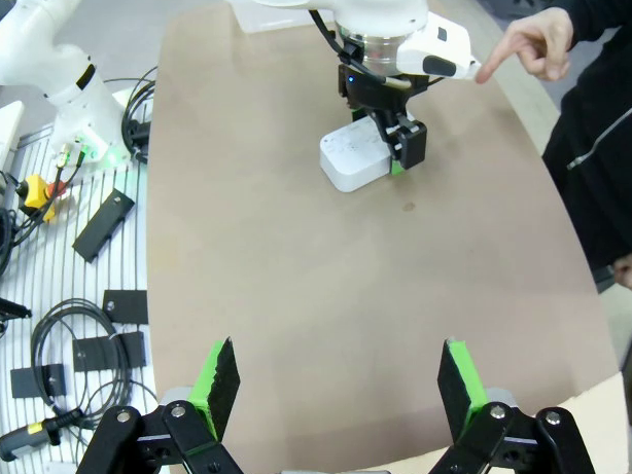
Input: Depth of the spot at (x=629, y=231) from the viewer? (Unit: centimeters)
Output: Somewhere near 44.6 centimeters.
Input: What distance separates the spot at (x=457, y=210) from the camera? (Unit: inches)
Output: Approximately 18.5 inches.
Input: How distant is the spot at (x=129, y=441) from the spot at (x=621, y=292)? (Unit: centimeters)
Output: roughly 181.6 centimeters
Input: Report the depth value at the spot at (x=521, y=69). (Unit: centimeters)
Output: The spot at (x=521, y=69) sits about 173.6 centimeters away.
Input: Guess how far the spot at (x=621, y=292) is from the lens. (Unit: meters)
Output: 1.232 meters.
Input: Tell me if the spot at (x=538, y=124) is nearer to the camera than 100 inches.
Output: Yes
